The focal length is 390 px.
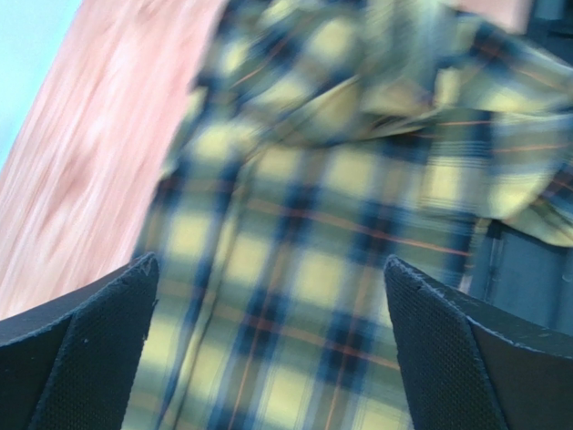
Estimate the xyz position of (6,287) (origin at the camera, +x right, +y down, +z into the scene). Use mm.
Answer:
(-409, 106, 555)

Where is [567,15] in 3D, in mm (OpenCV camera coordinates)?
(331, -236, 472)

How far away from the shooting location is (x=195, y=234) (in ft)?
1.622

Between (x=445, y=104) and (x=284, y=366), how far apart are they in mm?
359

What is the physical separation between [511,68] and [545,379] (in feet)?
1.634

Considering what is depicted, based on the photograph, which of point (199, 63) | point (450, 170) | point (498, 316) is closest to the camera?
point (498, 316)

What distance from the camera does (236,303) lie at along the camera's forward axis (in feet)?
1.524

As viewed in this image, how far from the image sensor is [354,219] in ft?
1.504

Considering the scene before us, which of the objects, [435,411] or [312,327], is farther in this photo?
[312,327]

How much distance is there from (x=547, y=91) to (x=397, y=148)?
6.80 inches

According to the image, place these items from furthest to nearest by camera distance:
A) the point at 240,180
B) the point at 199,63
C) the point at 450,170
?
1. the point at 199,63
2. the point at 240,180
3. the point at 450,170

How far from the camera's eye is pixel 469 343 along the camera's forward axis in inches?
3.41

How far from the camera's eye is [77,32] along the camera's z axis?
672mm

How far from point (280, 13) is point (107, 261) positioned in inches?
16.74

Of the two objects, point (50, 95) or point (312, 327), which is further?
point (50, 95)

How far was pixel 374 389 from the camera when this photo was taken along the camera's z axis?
0.407m

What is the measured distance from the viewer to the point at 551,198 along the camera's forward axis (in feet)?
1.325

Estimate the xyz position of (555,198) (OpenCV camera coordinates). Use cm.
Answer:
(27.1, -1.7, 40.3)

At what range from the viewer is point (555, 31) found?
471 millimetres

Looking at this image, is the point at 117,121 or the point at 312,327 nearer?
the point at 312,327

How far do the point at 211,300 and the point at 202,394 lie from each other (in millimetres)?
106

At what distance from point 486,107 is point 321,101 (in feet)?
0.639

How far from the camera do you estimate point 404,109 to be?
41.9 cm
